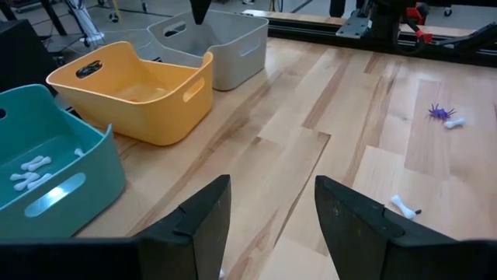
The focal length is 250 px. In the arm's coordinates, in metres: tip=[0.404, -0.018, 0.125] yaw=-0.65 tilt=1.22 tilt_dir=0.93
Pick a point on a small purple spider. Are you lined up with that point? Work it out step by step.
Small purple spider: at (439, 113)
Going straight down, the gripper lands: below the image
Offset right in the image ≈ 0.243 m
Offset up in the image ≈ 0.215 m
Image right, in the arm's axes = (cos(yaw), sin(yaw)) = (cos(-0.65), sin(-0.65)) = (0.796, -0.605)
Image up, in the arm's axes = (-sin(yaw), cos(yaw)) = (0.605, 0.796)
Move = offset right × image right + offset up × image up = 0.243 × (0.796, -0.605) + 0.215 × (0.605, 0.796) = (0.324, 0.024) m
Target = tip + move = (0.404, -0.018) + (0.324, 0.024) = (0.728, 0.006) m
Length of the move = √(0.324² + 0.024²) = 0.325 m
Lined up (within 0.02 m)? 0.325 ≥ 0.02, so no
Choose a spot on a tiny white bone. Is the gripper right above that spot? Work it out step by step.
Tiny white bone: at (396, 201)
Going straight down, the gripper lands: below the image
Offset right in the image ≈ 0.128 m
Offset up in the image ≈ 0.079 m
Image right, in the arm's axes = (cos(yaw), sin(yaw)) = (cos(-0.65), sin(-0.65)) = (0.796, -0.605)
Image up, in the arm's axes = (-sin(yaw), cos(yaw)) = (0.605, 0.796)
Move = offset right × image right + offset up × image up = 0.128 × (0.796, -0.605) + 0.079 × (0.605, 0.796) = (0.150, -0.015) m
Target = tip + move = (0.404, -0.018) + (0.150, -0.015) = (0.554, -0.033) m
Length of the move = √(0.150² + (-0.015)²) = 0.151 m
Lined up (within 0.02 m)? 0.151 ≥ 0.02, so no
